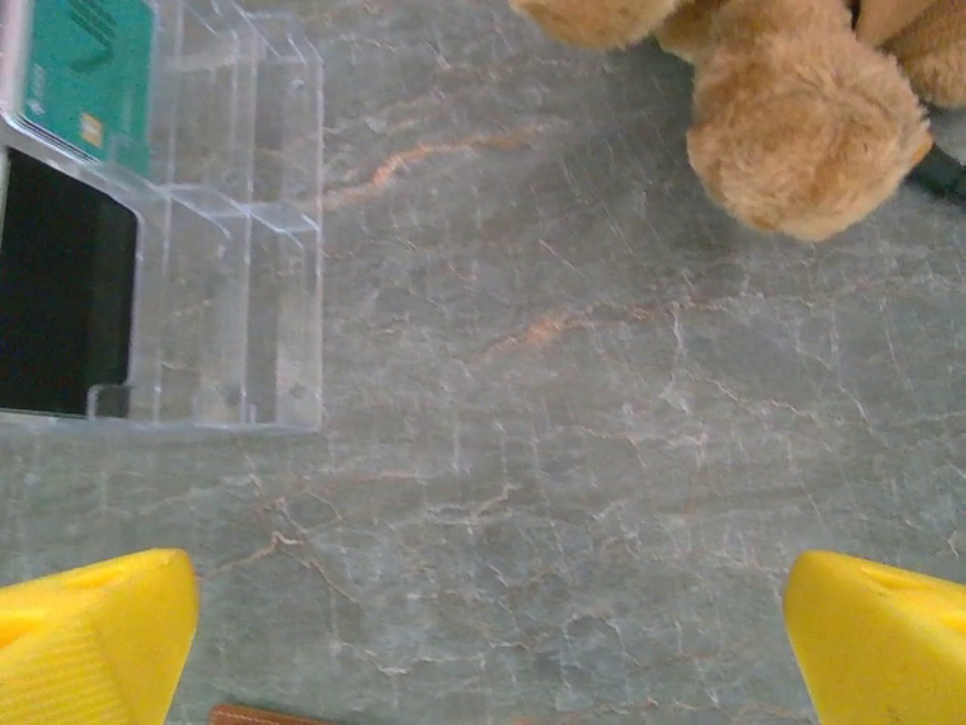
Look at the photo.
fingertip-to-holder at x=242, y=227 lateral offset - 0.12 meters left
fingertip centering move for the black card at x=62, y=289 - 0.15 meters left / 0.00 meters up
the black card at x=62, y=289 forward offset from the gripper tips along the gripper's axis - 0.13 meters
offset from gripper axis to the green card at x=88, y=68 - 0.16 meters left / 0.07 meters up
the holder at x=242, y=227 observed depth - 0.29 meters
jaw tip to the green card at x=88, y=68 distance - 0.25 meters
